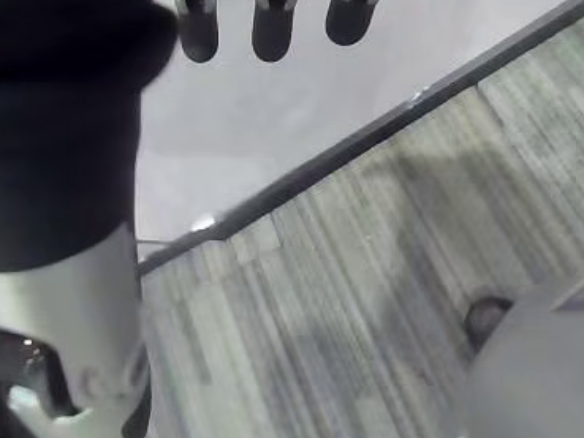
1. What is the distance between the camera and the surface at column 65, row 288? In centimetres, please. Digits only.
6.1
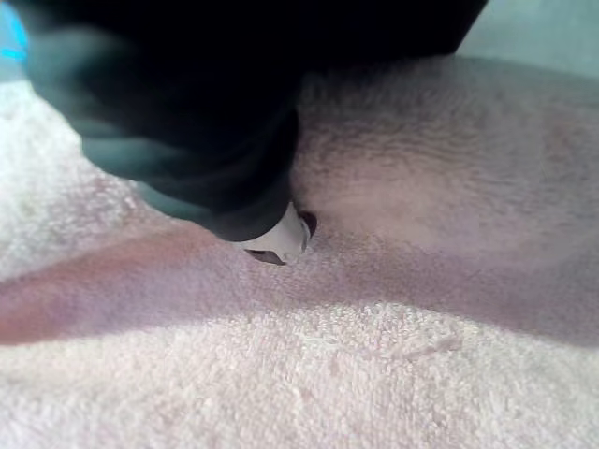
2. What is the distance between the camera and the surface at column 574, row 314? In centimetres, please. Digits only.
16.1
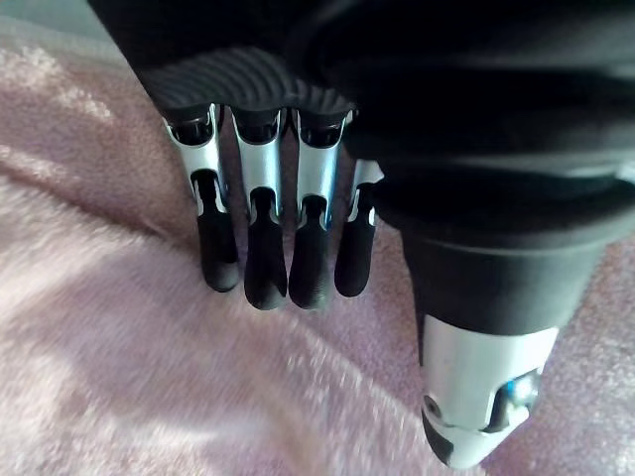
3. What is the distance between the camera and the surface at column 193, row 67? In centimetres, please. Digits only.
7.2
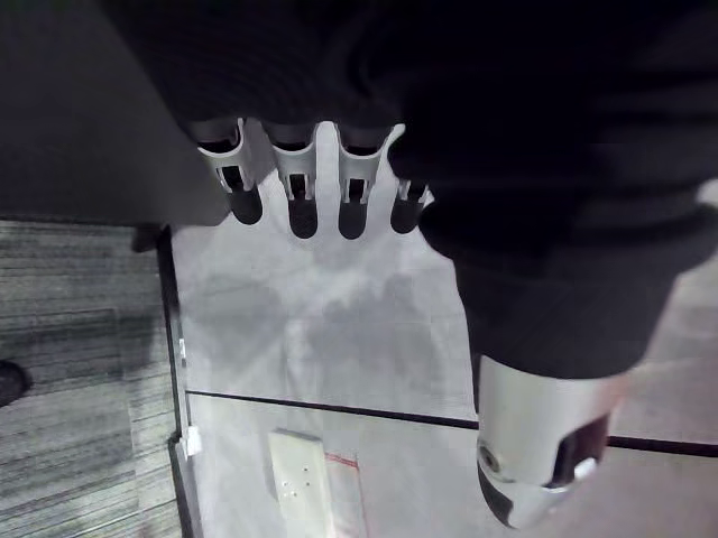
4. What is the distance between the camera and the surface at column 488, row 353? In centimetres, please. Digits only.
6.6
